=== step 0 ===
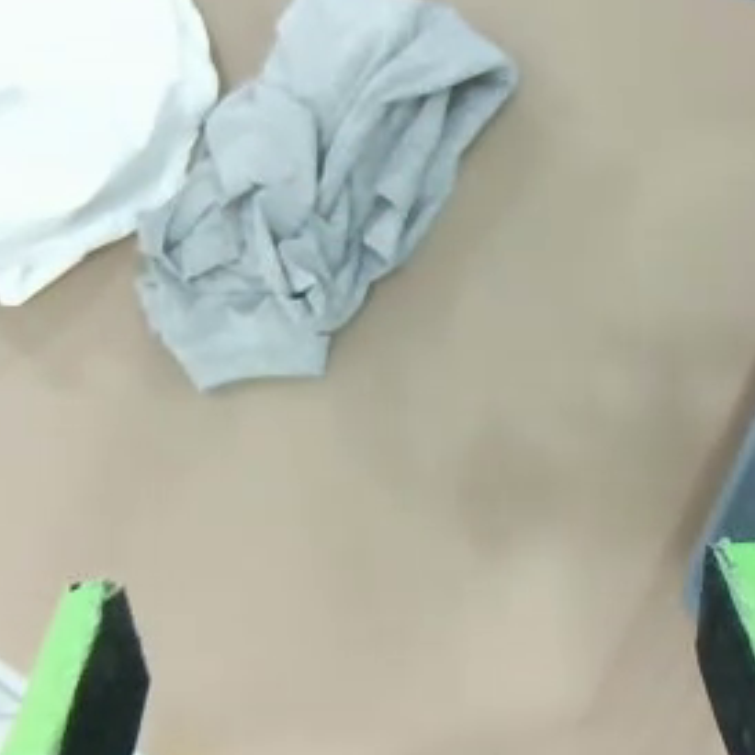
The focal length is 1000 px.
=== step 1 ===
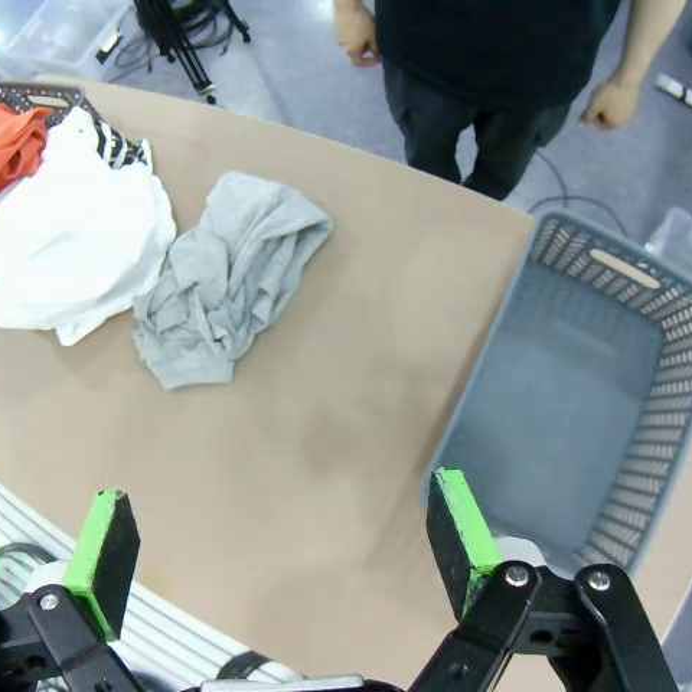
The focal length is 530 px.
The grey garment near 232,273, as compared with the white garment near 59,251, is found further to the right in the image.
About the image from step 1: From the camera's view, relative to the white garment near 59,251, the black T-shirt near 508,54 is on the right.
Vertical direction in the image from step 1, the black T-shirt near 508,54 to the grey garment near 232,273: down.
